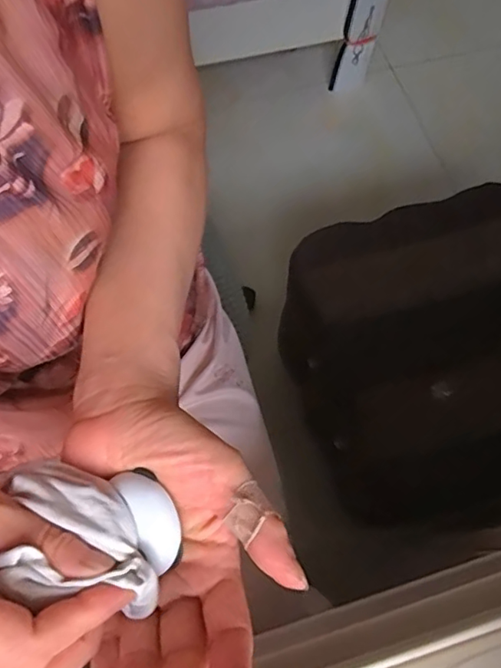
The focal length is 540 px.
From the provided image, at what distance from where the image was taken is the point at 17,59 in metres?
0.206

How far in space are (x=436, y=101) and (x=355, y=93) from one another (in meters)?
0.196

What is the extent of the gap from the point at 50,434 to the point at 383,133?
1.183 metres

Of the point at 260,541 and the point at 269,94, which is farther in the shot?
the point at 269,94

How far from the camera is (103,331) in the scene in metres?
0.282

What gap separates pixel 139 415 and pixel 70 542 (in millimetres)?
58

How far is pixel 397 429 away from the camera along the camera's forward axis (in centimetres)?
67.5

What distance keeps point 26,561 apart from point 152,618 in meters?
0.058

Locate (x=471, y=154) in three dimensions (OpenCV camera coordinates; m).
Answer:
(0.535, -0.435, 1.284)

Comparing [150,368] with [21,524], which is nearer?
[21,524]

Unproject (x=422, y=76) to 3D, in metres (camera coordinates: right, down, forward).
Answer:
(0.408, -0.612, 1.255)

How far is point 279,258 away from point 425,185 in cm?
39.1

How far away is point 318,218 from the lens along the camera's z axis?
1.293 meters

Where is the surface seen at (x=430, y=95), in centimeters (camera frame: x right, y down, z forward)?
(43.8, -58.2, 128.9)

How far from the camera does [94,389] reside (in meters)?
0.264

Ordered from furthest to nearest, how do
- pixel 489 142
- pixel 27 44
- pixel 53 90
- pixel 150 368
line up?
pixel 489 142 > pixel 150 368 > pixel 53 90 > pixel 27 44

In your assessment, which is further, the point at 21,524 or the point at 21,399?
the point at 21,399

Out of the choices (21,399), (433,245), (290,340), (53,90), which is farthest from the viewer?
(290,340)

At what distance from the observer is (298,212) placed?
129.3 centimetres

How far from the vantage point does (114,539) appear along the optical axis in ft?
0.723

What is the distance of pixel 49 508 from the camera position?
222 mm

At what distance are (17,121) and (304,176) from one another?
3.805 ft

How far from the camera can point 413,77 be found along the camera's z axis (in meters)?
1.274
